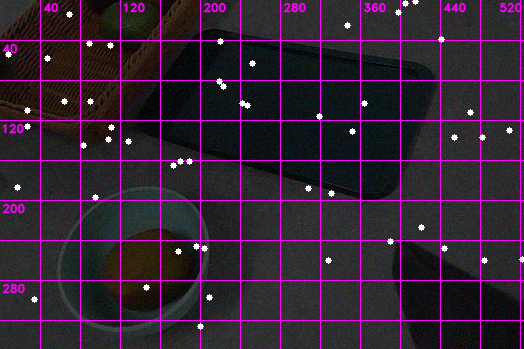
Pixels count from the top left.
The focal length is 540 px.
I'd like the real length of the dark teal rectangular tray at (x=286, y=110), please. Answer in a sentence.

That's around 26.9 cm.

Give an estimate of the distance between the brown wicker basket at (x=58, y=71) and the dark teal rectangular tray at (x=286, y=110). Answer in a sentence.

I'd say 28.0 cm.

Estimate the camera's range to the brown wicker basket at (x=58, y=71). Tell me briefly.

Estimated at 64.6 cm.

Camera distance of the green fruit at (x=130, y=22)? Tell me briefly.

Maybe 60.0 cm.

